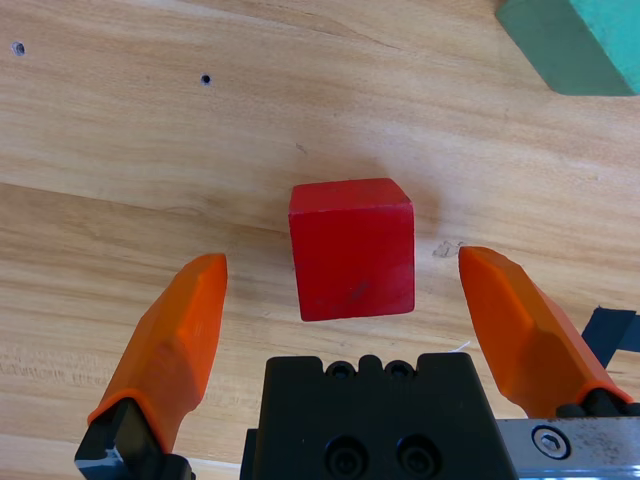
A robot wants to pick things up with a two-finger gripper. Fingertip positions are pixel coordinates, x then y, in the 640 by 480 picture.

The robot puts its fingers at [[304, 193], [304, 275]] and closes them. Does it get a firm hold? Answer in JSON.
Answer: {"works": false, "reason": "too_narrow"}

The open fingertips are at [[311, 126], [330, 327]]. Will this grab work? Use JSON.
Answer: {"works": true}

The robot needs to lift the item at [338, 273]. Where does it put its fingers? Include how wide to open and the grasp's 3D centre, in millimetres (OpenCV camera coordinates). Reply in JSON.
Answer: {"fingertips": [[269, 241], [426, 227]], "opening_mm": 62, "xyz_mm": [11, -3, 156]}

